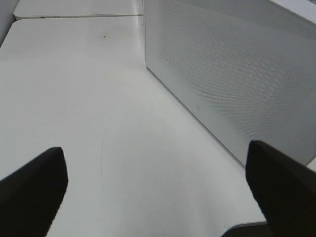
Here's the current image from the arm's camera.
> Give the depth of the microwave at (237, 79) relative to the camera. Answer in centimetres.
32.9
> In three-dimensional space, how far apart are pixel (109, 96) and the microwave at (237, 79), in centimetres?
27.2
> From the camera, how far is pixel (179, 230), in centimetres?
33.7
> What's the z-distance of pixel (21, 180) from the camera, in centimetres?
8.7
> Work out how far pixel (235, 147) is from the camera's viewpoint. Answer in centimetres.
40.2
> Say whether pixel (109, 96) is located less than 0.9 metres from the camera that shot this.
Yes.
